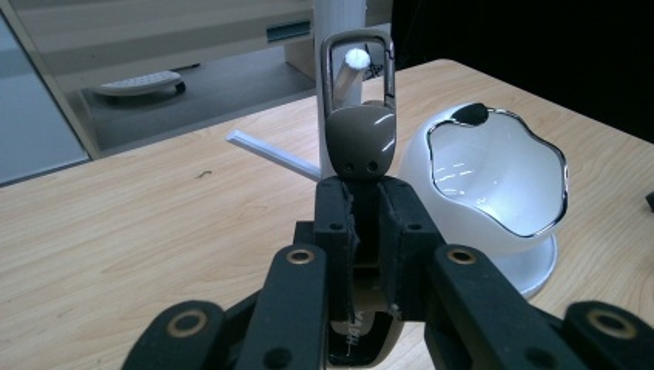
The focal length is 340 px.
Input: camera-to-spot at pixel (158, 154) minus camera-to-spot at pixel (394, 329)? Answer in cm. Reply in plain English.
Output: The front-to-back separation from the spot at pixel (394, 329) back to the spot at pixel (158, 154) is 31 cm.
Input: Can you tell me which is farther away, the spot at pixel (204, 85) or the spot at pixel (364, 182)? Reply in plain English.
Output: Of the spot at pixel (204, 85) and the spot at pixel (364, 182), the one with the larger depth is the spot at pixel (204, 85).
Input: How far is the spot at pixel (549, 191) from me, looking through this camera? Answer in cm. Reply in plain English.
Output: The spot at pixel (549, 191) is at a depth of 28 cm.
Input: Estimate the real-world distance between the spot at pixel (158, 154) and the spot at pixel (394, 329). Answer in cm. Reply in plain English.
Output: The direct distance between the spot at pixel (158, 154) and the spot at pixel (394, 329) works out to 40 cm.
Input: What's the depth to the spot at pixel (247, 23)? Answer in cm. Reply in plain English.
Output: The distance between the lens and the spot at pixel (247, 23) is 142 cm.
Input: Given 48 cm, is the spot at pixel (105, 33) nearer the camera than that? Return a boolean.
Output: False
Input: Judging from the image, how far is the spot at pixel (364, 182) from the spot at pixel (247, 23)? Answer in cm. Reply in plain English.
Output: Between the spot at pixel (364, 182) and the spot at pixel (247, 23), the distance is 152 cm.
Input: Please estimate how far the spot at pixel (549, 191) lies from the spot at pixel (204, 85). Answer in cm. Reply in plain English.
Output: distance from the spot at pixel (549, 191) to the spot at pixel (204, 85) is roughly 198 cm
